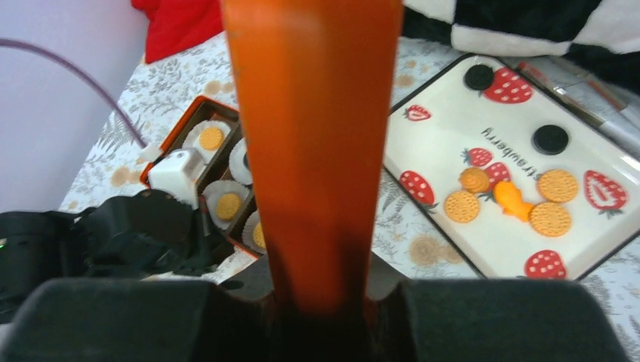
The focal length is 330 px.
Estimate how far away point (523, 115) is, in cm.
50.6
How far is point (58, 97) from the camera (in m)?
0.673
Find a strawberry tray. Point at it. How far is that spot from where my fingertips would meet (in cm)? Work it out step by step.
Where the fingertips would meet: at (321, 225), depth ≈ 14.9 cm
Strawberry tray: at (467, 124), depth ≈ 52.5 cm
Ahead = object depth - fingertip depth = 52.5 - 14.9 = 37.6 cm
Right of the fingertips ≈ 23.4 cm
Down from the fingertips ≈ -11.6 cm
Total distance = √(ahead² + right² + down²) = √(37.6² + 23.4² + (-11.6)²) = 45.8 cm
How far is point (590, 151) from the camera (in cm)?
46.5
